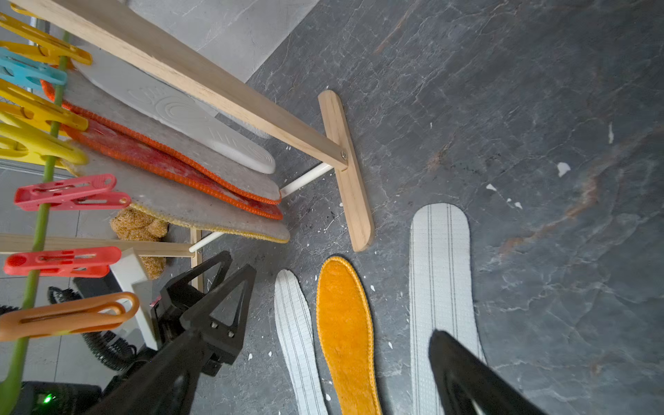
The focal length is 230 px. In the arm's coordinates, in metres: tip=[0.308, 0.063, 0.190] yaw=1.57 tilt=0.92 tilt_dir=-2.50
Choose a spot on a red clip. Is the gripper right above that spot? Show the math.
Red clip: at (81, 193)
Spot straight below the gripper: (432, 297)
Offset right in the image: about -0.155 m
Offset up in the image: about 0.070 m
Image right, in the arm's axes = (cos(yaw), sin(yaw)) = (cos(1.57), sin(1.57)) = (0.001, 1.000)
Image up, in the arm's axes = (-sin(yaw), cos(yaw)) = (-1.000, 0.001)
Move = offset right * image right + offset up * image up = -0.155 * (0.001, 1.000) + 0.070 * (-1.000, 0.001) = (-0.070, -0.155) m
Goal = tip + move = (0.308, 0.063) + (-0.070, -0.155) = (0.238, -0.092) m
Distance to move = sqrt((-0.070)^2 + (-0.155)^2) = 0.170 m
Lined up (within 0.02 m)? 0.170 >= 0.02, so no
